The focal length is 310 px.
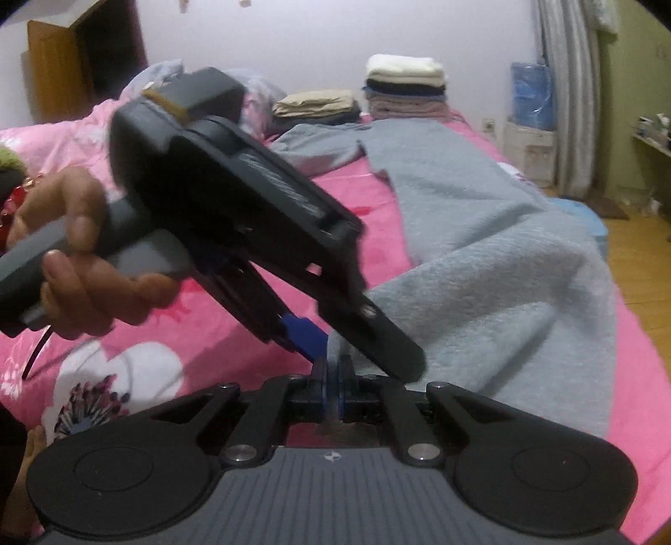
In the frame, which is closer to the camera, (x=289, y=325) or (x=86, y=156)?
(x=289, y=325)

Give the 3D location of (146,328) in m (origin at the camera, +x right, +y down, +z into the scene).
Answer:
(-0.181, 0.036, 0.266)

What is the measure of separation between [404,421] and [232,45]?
212.7 cm

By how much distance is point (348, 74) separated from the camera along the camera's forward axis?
58.46 inches

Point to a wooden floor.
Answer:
[641,260]

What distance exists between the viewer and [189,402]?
77mm

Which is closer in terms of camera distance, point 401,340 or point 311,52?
point 401,340

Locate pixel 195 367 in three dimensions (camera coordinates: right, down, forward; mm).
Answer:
(-107, 60, 225)

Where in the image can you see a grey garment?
(494,260)

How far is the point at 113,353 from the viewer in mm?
242

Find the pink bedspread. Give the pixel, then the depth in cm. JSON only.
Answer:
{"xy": [176, 336], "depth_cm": 25.4}

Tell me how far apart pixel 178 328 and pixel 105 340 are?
0.307 feet

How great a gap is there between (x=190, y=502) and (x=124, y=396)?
226 millimetres

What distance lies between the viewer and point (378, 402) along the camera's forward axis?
9.0cm

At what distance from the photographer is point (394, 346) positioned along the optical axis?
143 millimetres

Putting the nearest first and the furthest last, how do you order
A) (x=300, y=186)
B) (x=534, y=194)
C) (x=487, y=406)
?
(x=487, y=406) < (x=300, y=186) < (x=534, y=194)

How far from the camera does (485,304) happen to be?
0.18m

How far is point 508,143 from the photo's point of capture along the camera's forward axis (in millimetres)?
1512

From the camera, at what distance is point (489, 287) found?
0.18 metres

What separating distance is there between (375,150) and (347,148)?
0.258 ft
